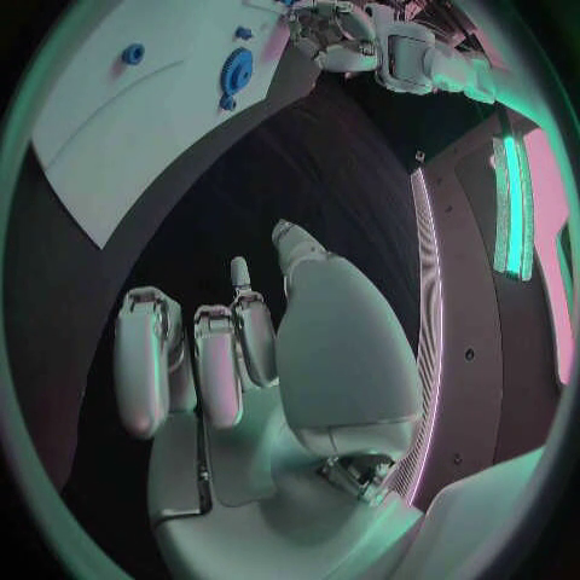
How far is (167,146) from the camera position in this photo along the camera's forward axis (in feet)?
0.456

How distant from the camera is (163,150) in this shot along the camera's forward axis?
137 mm

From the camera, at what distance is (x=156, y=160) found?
135 mm

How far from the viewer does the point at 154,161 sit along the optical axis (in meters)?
0.132

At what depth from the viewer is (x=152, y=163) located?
0.133 metres

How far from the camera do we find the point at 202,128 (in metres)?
0.177

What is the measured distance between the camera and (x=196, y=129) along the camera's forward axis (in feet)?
0.548
